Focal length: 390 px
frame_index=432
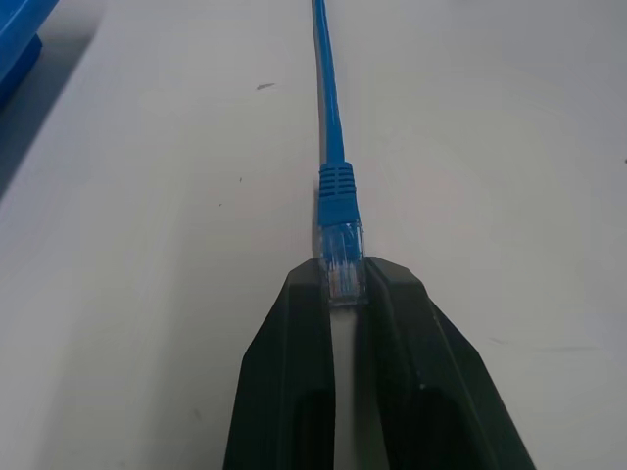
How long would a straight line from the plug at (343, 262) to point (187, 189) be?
5.6 centimetres.

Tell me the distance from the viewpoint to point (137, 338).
9.5 centimetres.

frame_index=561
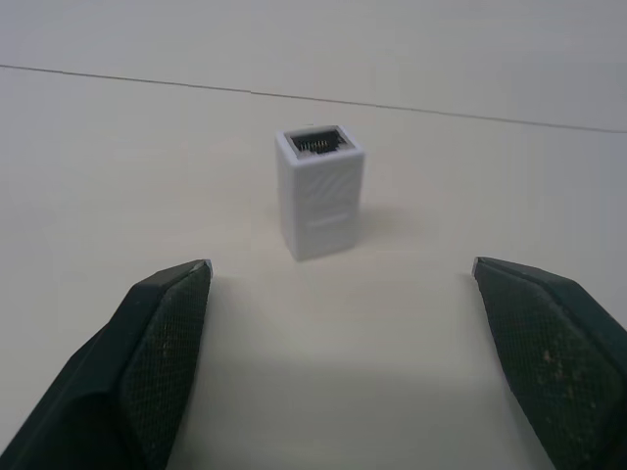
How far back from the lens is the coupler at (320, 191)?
10.6 centimetres.

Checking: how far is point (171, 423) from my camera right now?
7.2 centimetres.

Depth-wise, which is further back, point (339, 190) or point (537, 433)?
Point (339, 190).

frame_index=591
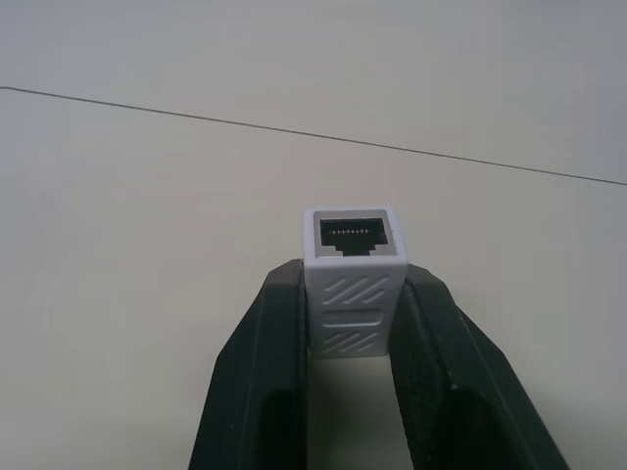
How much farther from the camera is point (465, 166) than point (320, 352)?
6.8 centimetres.

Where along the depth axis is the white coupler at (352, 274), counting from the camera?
7.8 centimetres.

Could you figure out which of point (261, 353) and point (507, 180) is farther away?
Point (507, 180).

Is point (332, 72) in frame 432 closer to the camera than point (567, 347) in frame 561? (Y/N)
N.

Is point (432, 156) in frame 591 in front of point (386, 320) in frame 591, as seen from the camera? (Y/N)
N.

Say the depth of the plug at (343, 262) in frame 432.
9.5 centimetres.

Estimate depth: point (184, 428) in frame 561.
8.8 centimetres.

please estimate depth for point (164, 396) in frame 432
8.8 centimetres.

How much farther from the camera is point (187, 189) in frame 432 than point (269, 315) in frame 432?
4.6 centimetres.

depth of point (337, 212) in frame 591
8.4 centimetres.

